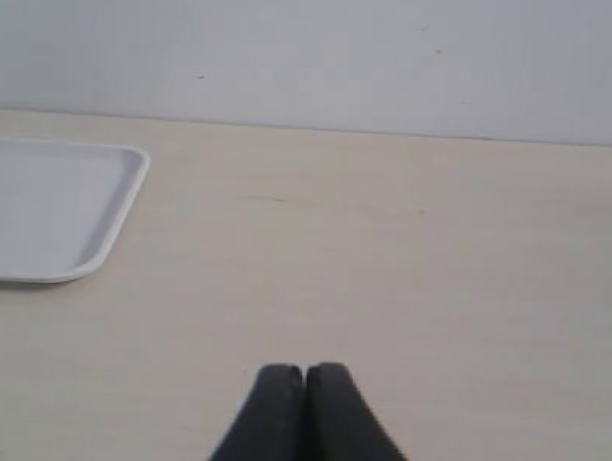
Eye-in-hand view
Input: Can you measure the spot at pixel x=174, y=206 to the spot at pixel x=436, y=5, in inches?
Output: That's roughly 11.1 in.
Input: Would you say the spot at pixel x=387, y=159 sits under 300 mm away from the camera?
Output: Nope
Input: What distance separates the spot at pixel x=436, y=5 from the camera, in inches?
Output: Maybe 25.2 in.
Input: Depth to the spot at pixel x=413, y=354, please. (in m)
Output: That's 0.436 m.
